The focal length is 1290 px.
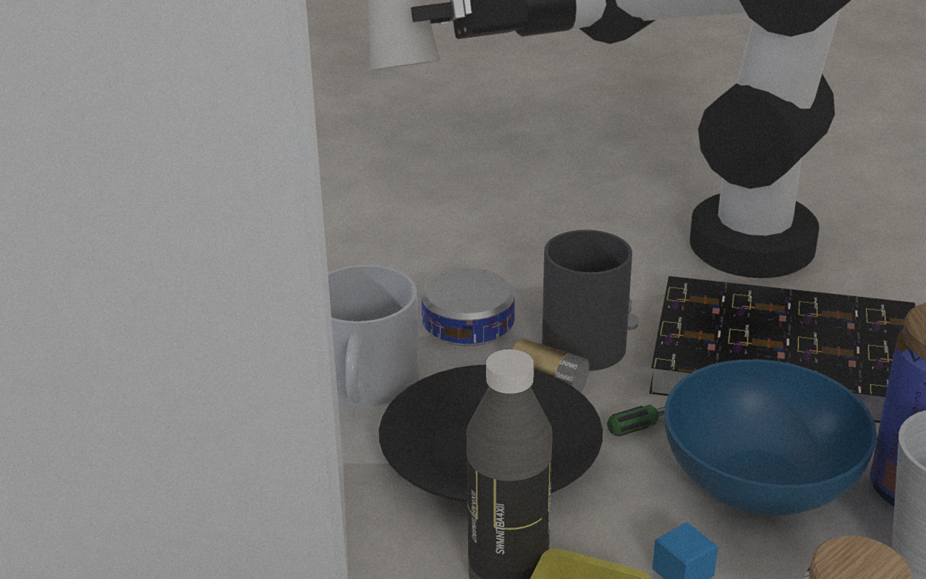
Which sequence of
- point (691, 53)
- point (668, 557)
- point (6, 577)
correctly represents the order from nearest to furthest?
point (6, 577) < point (668, 557) < point (691, 53)

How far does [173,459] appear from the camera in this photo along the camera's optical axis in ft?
2.613

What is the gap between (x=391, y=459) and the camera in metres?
0.982

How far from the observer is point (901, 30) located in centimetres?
179.7

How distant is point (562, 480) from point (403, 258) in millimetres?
388

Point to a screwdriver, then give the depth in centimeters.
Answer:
(634, 420), 103.5 centimeters

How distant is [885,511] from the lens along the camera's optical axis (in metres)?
0.961

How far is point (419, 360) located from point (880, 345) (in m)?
0.395

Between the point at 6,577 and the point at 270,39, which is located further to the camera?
the point at 6,577

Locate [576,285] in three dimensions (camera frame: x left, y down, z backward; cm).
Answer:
(-9.4, -0.3, -107.4)

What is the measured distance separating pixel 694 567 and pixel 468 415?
0.822 ft

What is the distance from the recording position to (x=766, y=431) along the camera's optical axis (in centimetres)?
102.8

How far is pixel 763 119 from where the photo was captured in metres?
1.163

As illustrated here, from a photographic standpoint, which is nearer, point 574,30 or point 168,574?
point 168,574

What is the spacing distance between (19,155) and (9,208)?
0.106ft

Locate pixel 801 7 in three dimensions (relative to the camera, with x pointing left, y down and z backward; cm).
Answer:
(-28.8, -24.0, -109.5)

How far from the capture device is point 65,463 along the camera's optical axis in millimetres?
789

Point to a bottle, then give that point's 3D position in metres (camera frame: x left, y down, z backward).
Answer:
[508, 473], at (-0.029, 0.118, -0.828)

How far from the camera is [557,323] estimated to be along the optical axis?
1.105 metres
